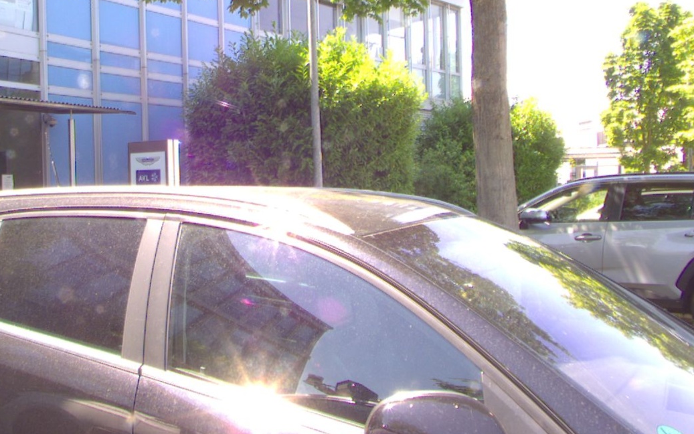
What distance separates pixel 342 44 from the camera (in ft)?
38.6

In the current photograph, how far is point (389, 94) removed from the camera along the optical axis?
11758 mm

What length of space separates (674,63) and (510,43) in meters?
24.8

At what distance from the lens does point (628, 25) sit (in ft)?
91.4

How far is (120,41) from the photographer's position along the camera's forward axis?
12247mm

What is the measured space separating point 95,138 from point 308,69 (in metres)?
4.25

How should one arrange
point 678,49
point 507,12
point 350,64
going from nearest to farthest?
1. point 507,12
2. point 350,64
3. point 678,49

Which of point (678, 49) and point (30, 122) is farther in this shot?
point (678, 49)

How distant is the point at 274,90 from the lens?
10.6m

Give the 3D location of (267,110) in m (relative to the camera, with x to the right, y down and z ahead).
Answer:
(-1.35, -1.72, 10.92)

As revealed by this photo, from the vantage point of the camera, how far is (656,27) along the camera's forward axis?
87.6ft

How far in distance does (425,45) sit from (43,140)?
48.4ft

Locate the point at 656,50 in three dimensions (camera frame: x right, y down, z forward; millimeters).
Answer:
(11261, -6001, 26584)

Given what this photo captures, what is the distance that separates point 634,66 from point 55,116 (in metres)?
23.0

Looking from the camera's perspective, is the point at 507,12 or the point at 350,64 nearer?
the point at 507,12

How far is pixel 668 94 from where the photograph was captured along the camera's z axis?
28061mm

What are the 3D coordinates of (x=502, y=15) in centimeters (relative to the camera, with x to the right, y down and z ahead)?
(118, -152, 537)

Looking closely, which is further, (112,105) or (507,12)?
(112,105)

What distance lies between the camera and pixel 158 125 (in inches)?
516

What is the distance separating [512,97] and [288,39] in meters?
6.97

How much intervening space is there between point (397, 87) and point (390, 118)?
0.55 metres

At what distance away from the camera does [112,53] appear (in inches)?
474

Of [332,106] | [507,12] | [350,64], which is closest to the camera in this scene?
[507,12]
